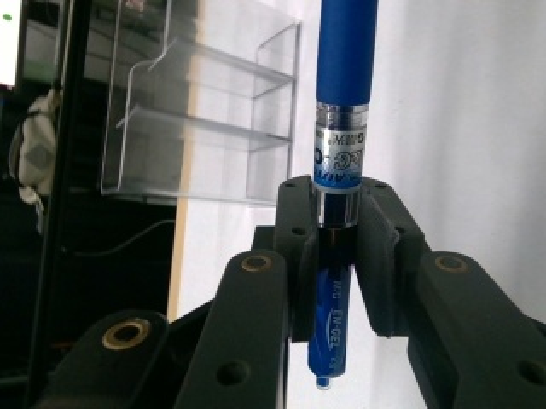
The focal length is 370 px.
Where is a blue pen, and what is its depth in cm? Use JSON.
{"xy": [348, 21], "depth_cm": 6.7}
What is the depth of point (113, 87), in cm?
23.0
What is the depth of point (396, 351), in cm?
16.6
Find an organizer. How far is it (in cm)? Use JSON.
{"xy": [197, 145], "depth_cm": 20.4}
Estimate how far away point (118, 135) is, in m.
0.225
